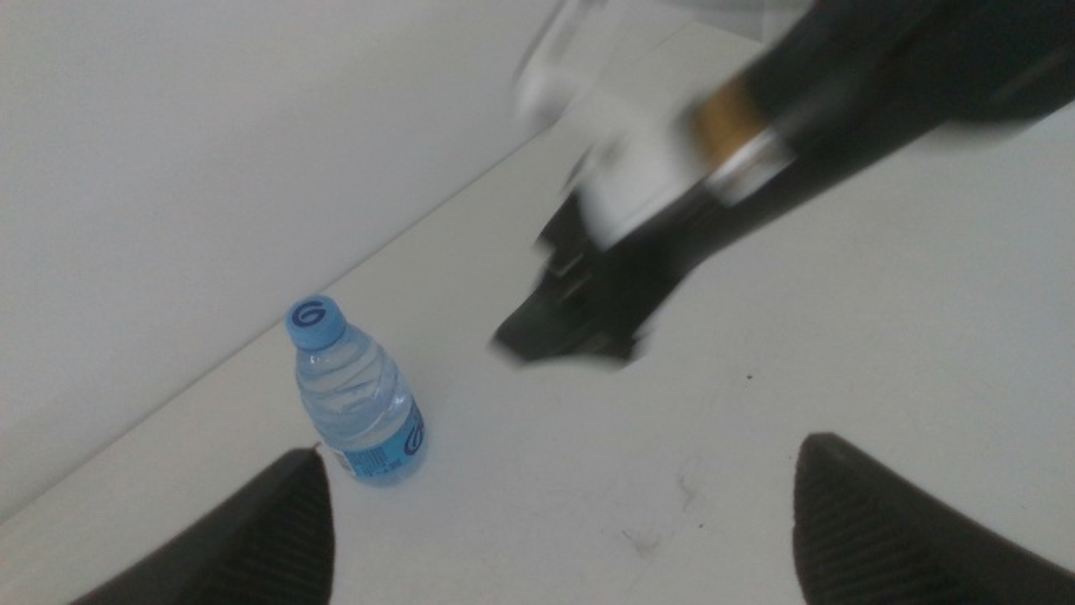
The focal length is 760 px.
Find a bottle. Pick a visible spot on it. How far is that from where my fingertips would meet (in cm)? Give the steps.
Where the fingertips would meet: pixel (569, 488), depth ≈ 11.9 cm
Bottle: pixel (358, 395), depth ≈ 47.1 cm
Ahead = object depth − fingertip depth = 47.1 − 11.9 = 35.2 cm
Right of the fingertips ≈ -12.0 cm
Down from the fingertips ≈ 2.7 cm
Total distance = √(ahead² + right² + down²) = √(35.2² + (-12.0)² + 2.7²) = 37.3 cm
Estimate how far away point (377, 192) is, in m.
0.69
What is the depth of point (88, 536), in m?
0.57
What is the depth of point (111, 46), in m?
0.47
